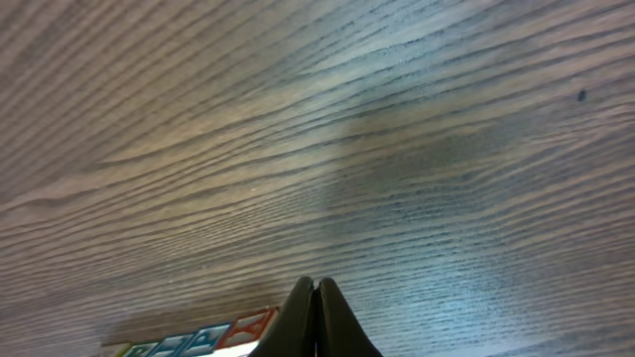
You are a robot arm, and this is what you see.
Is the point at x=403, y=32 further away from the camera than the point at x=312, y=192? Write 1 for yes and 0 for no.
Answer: 0
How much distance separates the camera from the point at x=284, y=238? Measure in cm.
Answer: 18.0 centimetres.
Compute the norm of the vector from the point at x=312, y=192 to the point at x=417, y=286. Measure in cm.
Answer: 7.4 centimetres.
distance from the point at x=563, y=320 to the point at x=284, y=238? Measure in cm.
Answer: 14.4 centimetres.
